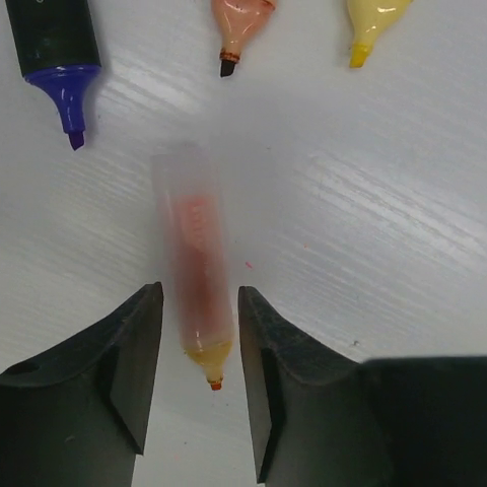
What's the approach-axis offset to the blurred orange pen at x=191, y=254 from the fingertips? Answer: Along the gripper's pointing direction, the blurred orange pen at x=191, y=254 lies ahead of the fingertips by 2.0cm.
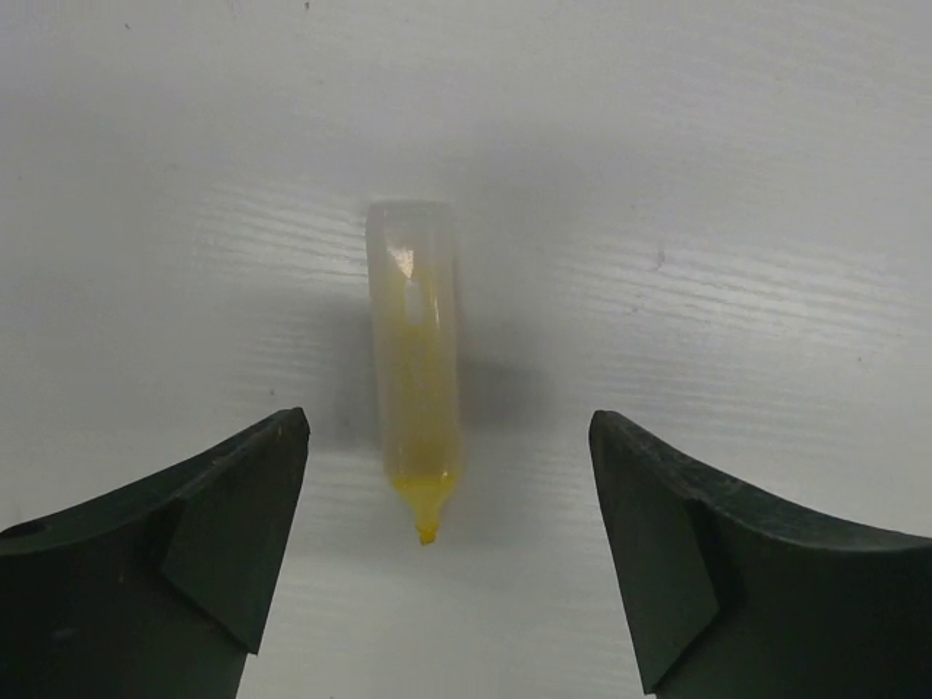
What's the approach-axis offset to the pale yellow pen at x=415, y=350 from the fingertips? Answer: Along the gripper's pointing direction, the pale yellow pen at x=415, y=350 lies ahead of the fingertips by 2.1cm.
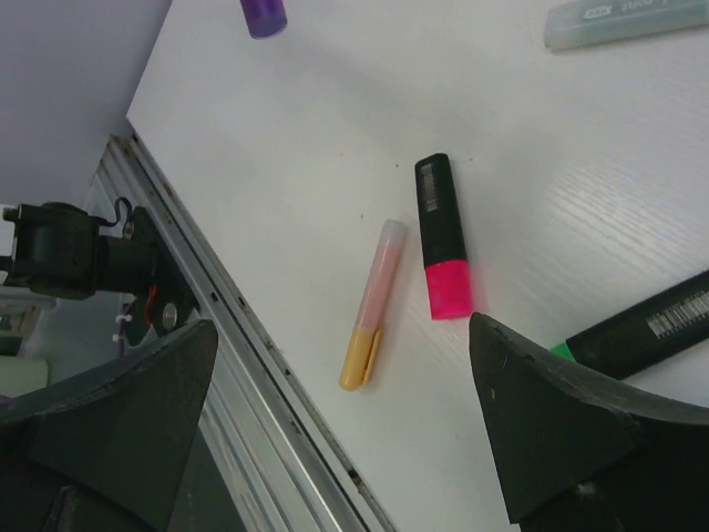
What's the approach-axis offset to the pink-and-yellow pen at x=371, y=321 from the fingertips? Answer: Along the gripper's pointing direction, the pink-and-yellow pen at x=371, y=321 lies ahead of the fingertips by 7.8cm.
